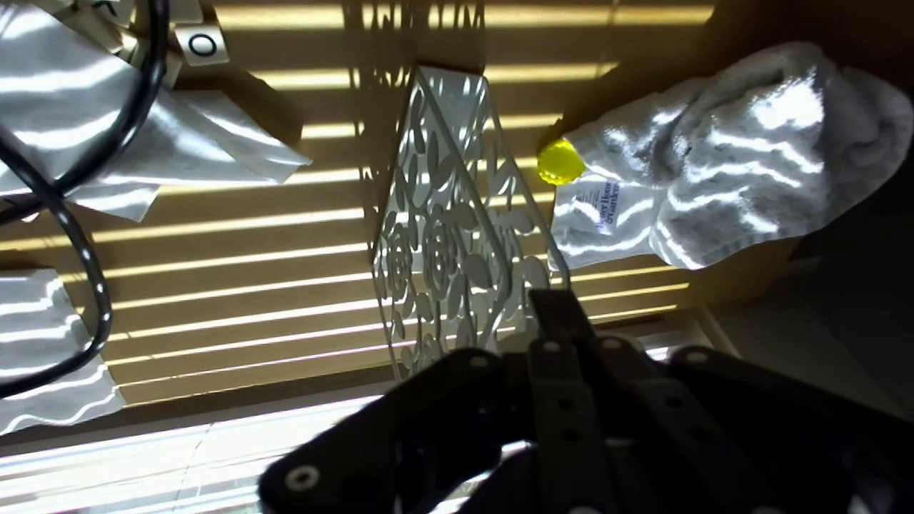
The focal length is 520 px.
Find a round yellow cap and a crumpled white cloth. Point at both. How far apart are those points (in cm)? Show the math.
Round yellow cap: at (560, 163), depth ≈ 34.1 cm
Crumpled white cloth: at (742, 157), depth ≈ 33.2 cm
Offset across the image ≈ 11.4 cm
Depth offset = 34.1 − 33.2 = 0.9 cm
Total distance = √(offset across the image² + depth offset²) = √(11.4² + 0.9²) = 11.4 cm
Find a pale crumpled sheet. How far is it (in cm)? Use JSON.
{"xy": [214, 142], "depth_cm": 26.6}
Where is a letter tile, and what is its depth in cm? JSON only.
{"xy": [203, 45], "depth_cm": 24.4}
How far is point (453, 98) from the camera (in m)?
0.28
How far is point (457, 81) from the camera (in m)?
0.28
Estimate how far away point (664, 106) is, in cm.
31.9
